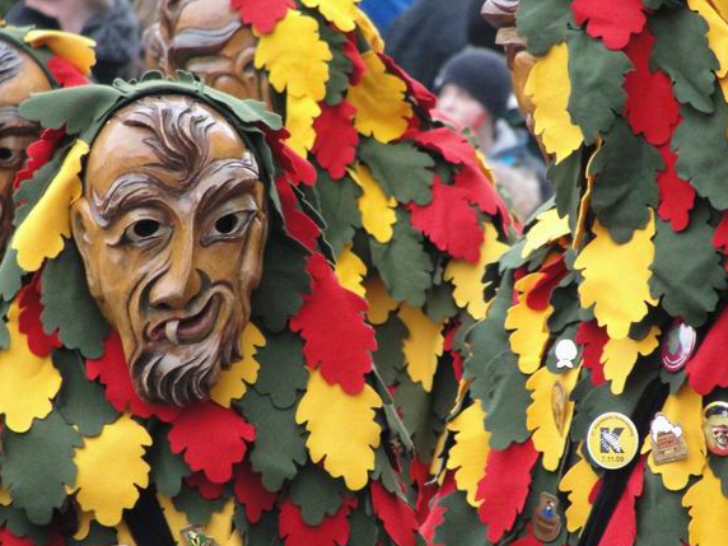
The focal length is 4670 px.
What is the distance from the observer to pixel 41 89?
12135 millimetres

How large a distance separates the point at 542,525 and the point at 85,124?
1.37m

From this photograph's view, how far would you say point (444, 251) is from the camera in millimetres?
12734

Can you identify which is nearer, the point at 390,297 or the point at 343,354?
the point at 343,354

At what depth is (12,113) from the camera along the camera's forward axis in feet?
39.1

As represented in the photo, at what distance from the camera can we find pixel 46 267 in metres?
9.53

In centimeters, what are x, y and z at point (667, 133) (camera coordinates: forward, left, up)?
(965, -63, 29)

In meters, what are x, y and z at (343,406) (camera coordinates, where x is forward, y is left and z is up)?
(9.70, 0.04, -0.28)

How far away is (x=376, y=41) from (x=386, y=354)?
109 centimetres

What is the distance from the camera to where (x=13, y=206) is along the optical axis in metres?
12.0

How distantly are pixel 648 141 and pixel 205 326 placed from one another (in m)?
1.03

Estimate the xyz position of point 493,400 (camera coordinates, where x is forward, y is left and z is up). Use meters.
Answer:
(10.51, -0.29, -0.29)

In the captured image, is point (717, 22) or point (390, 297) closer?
point (717, 22)

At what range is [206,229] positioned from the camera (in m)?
9.36

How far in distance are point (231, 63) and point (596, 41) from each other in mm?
3150

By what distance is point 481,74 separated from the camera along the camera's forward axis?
1720 cm

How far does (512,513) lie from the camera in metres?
10.2

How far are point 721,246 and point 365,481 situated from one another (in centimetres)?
89

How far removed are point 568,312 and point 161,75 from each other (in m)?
1.06

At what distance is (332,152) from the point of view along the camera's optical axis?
1266cm
